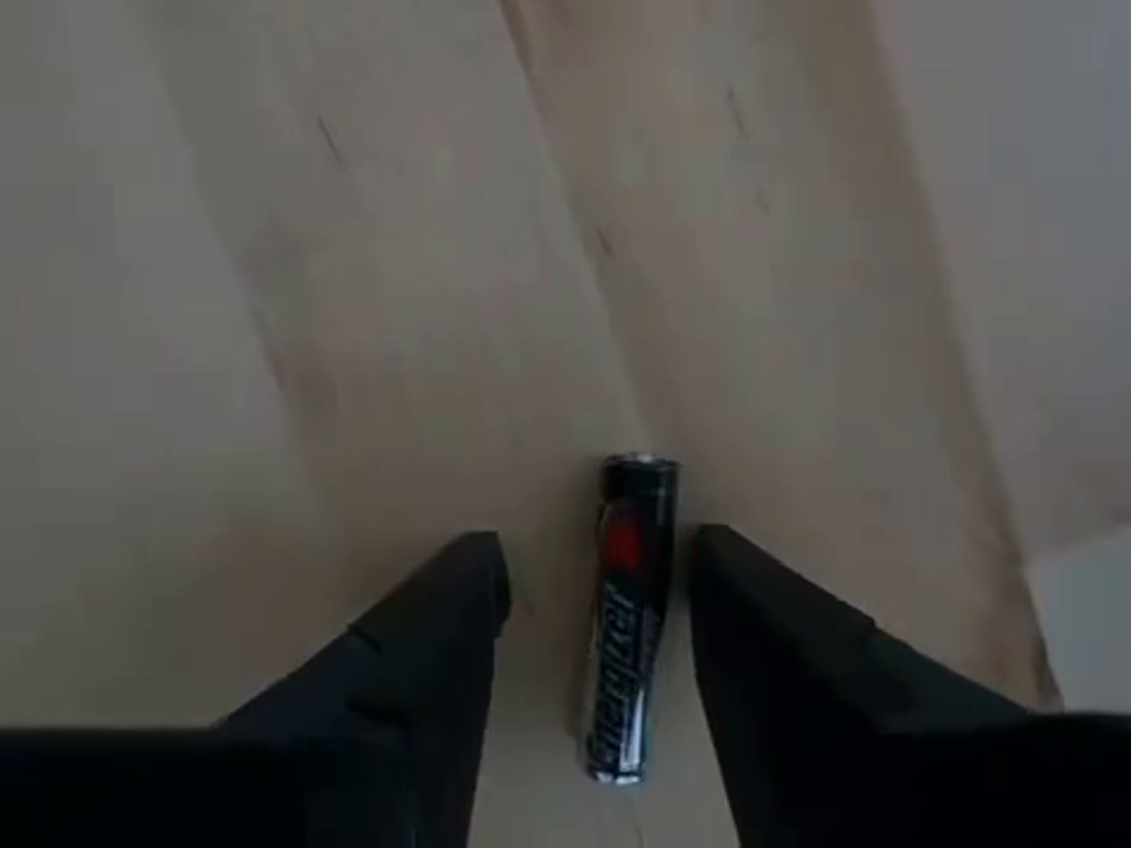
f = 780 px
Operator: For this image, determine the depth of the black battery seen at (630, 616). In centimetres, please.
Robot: 9.1 cm
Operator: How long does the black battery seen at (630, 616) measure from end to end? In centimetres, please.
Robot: 4.0 cm
